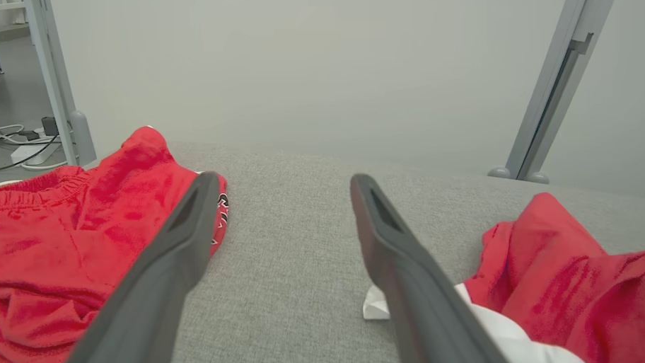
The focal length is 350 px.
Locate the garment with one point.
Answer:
[621, 298]

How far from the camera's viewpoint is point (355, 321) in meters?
0.224

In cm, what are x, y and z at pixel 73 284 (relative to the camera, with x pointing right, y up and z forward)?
(-14.6, -6.1, 19.2)

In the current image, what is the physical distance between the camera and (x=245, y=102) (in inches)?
28.17

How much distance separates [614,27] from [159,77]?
2.748 ft

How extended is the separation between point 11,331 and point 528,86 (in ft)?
2.418

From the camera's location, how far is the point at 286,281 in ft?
0.808

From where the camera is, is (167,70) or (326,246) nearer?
(326,246)

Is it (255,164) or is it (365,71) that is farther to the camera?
(365,71)

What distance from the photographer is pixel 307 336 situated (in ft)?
0.700

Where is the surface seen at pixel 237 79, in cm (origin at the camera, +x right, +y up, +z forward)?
(-17.6, 21.0, 69.3)

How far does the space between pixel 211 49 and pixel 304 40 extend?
19.3 centimetres

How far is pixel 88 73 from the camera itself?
737 mm

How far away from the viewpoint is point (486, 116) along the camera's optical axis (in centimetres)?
65.9

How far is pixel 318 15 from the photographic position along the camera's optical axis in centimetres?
60.8

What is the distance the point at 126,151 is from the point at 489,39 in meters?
0.586

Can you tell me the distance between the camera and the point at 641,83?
591mm

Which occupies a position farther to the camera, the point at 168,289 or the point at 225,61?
the point at 225,61
